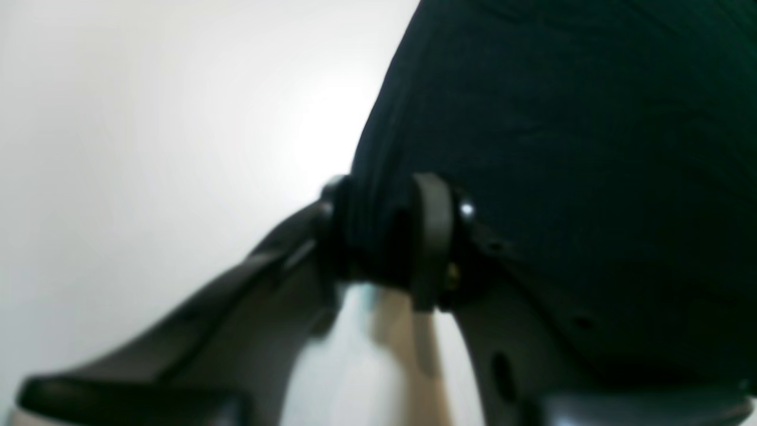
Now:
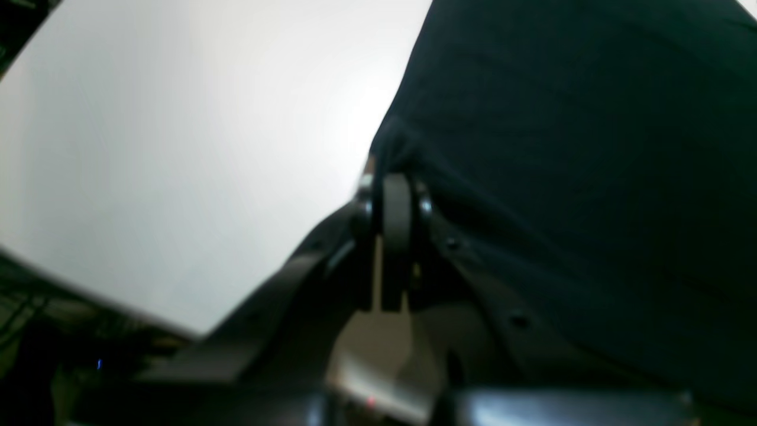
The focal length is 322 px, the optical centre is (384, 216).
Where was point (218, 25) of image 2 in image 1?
out of view
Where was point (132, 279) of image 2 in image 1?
out of view
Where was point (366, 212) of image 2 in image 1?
on the gripper
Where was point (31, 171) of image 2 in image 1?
out of view
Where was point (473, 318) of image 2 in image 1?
on the gripper
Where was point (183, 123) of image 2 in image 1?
out of view
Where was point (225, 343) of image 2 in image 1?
on the gripper
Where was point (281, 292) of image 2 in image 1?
on the gripper
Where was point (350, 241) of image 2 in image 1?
on the gripper
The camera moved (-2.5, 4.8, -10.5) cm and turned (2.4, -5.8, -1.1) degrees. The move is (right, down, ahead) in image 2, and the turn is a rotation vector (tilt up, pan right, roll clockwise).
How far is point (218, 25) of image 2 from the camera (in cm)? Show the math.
In image 1: out of view, so can't triangulate
Depth by eye ≈ 23.0 cm
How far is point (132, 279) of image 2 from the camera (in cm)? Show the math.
In image 1: out of view, so can't triangulate
Depth by eye ≈ 17.6 cm
